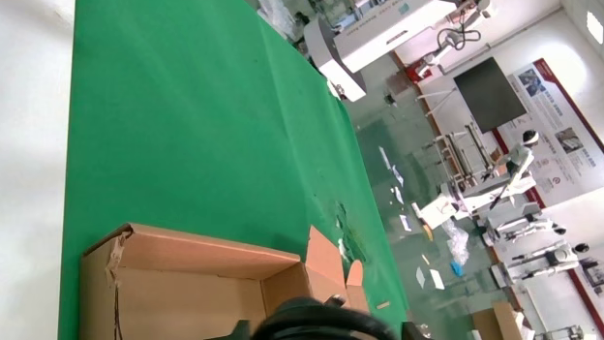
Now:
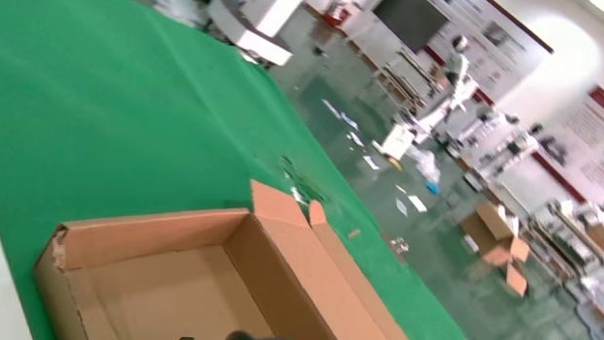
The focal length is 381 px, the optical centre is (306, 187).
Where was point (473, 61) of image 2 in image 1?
[538, 159]
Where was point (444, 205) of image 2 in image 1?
[461, 289]
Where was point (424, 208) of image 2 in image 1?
[442, 286]
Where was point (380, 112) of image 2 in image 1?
[429, 176]
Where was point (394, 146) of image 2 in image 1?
[432, 215]
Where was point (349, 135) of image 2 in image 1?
[393, 188]
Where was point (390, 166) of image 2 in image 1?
[422, 232]
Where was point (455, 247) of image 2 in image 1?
[459, 337]
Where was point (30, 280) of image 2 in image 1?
[76, 266]
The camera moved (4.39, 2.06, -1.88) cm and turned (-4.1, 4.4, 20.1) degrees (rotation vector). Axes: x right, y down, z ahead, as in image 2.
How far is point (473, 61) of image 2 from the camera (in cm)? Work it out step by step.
Match in image 1: (538, 159)
Lens distortion: small
With the camera's turn undone = (538, 159) rotated by (4.1, -4.4, -20.1) degrees = (476, 62)
Disparity in x = 476 − 473 = 3 px, too small to triangulate
Depth ≈ 635.6 cm
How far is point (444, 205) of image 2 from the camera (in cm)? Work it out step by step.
Match in image 1: (461, 289)
Lens distortion: small
With the camera's turn undone = (461, 289) rotated by (4.1, -4.4, -20.1) degrees = (447, 207)
Disparity in x = 447 − 444 = 3 px, too small to triangulate
Depth ≈ 439.2 cm
